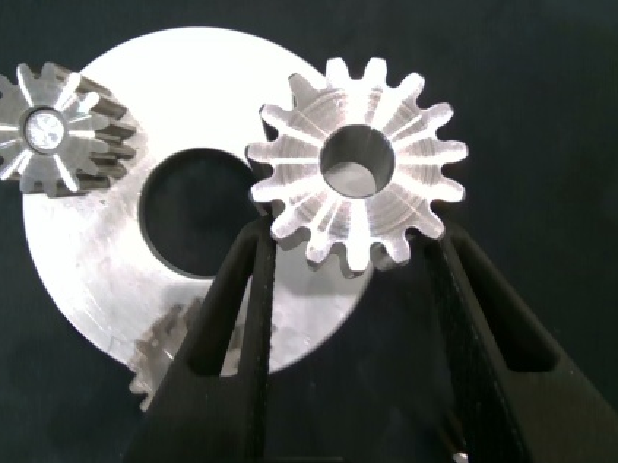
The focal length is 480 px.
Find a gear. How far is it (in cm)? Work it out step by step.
Pixel: (355, 121)
Edge pixels: (324, 87), (399, 265)
Apparent size = √((399 − 324)² + (265 − 87)²) = 193 px
True size ≈ 4.2 cm
Depth = focal length × true size ÷ apparent size = 480 × 4.2 ÷ 193 = 10.4 cm
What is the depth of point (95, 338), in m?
0.182
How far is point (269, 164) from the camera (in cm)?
10.3
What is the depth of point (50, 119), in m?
0.142
